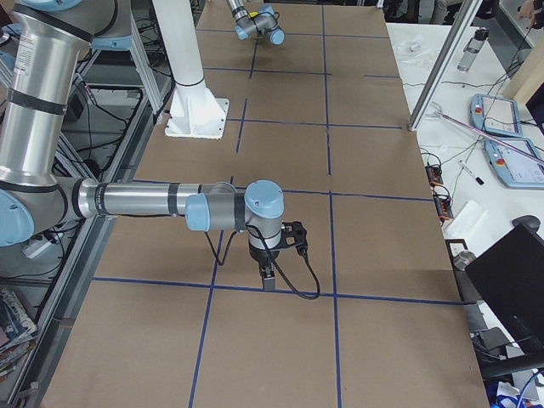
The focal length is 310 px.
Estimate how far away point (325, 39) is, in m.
1.90
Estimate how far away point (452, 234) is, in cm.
123.7
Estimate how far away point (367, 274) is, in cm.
105.1
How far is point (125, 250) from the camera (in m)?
1.10
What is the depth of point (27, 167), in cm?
57.3
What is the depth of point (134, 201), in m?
0.72
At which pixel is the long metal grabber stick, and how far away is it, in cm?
(436, 110), 168.8 cm
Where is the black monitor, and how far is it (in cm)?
(508, 274), 82.7 cm
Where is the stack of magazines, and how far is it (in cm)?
(19, 331), 152.6 cm
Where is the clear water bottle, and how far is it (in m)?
(474, 44), 1.807 m
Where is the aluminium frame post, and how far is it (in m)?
(462, 27), 1.046 m
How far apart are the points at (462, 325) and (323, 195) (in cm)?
61.4
